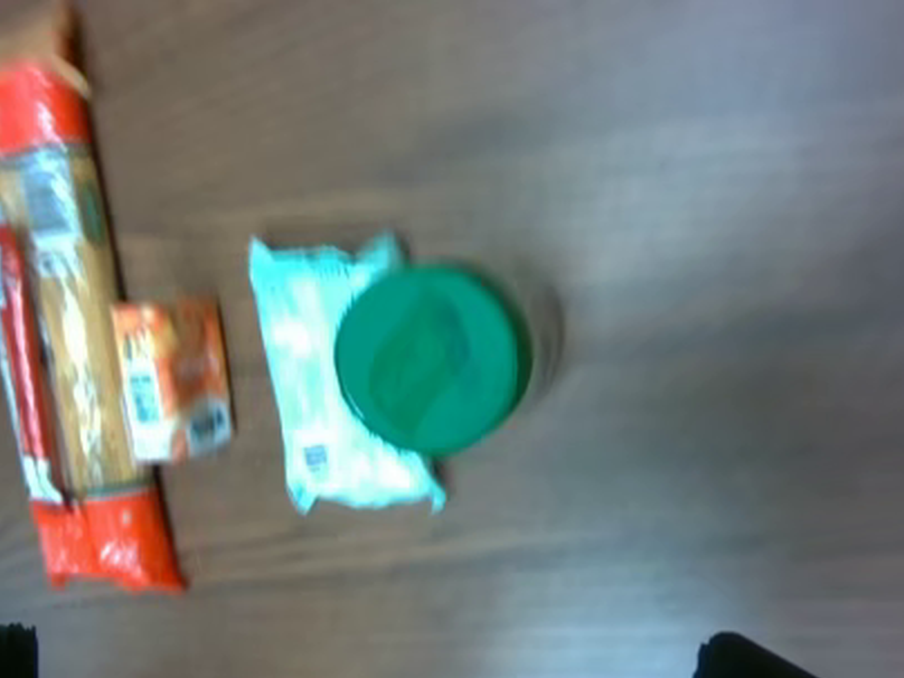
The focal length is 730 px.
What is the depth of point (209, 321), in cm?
36.3
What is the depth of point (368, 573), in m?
0.368
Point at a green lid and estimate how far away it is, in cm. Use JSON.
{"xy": [430, 343], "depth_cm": 24.4}
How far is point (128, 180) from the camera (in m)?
0.381
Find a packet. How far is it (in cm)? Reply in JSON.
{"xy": [345, 468], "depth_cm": 34.0}
